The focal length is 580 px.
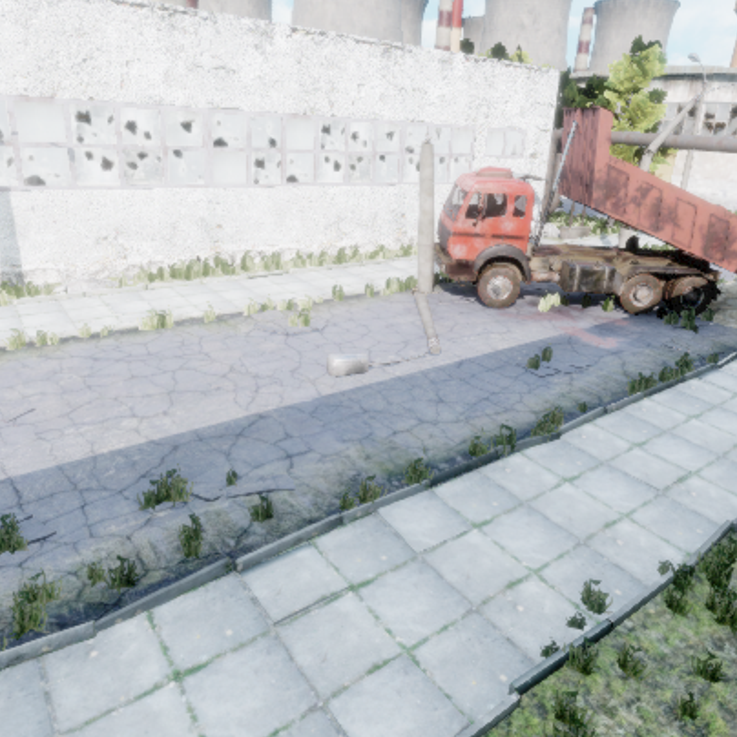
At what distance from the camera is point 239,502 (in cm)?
844

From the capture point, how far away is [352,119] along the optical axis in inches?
829

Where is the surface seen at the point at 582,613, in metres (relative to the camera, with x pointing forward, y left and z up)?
(6.82, -2.45, -2.74)

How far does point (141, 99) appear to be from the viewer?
55.5ft

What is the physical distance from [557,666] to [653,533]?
2.95 m

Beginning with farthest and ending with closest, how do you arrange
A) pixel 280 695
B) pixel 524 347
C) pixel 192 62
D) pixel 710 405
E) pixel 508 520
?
pixel 192 62, pixel 524 347, pixel 710 405, pixel 508 520, pixel 280 695

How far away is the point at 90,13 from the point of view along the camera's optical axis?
50.7ft

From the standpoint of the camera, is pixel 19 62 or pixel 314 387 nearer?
pixel 314 387

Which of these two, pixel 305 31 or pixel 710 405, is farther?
pixel 305 31

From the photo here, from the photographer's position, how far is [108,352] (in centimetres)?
1300

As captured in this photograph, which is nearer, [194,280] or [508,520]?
[508,520]

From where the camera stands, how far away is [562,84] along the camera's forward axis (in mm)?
31160

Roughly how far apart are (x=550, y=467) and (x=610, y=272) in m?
9.26

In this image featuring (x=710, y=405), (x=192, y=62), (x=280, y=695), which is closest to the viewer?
(x=280, y=695)

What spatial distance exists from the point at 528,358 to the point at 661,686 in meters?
8.56

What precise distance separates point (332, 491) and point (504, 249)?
403 inches

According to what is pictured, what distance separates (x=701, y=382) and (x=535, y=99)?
60.0ft

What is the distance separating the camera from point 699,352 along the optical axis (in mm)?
14610

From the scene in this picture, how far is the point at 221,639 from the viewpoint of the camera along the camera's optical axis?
21.0 feet

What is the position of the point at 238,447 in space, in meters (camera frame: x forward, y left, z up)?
(9.72, 2.08, -1.23)

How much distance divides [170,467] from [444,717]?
17.3 ft

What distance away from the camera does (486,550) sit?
304 inches

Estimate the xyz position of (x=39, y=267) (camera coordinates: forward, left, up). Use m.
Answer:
(17.19, 9.51, 3.02)
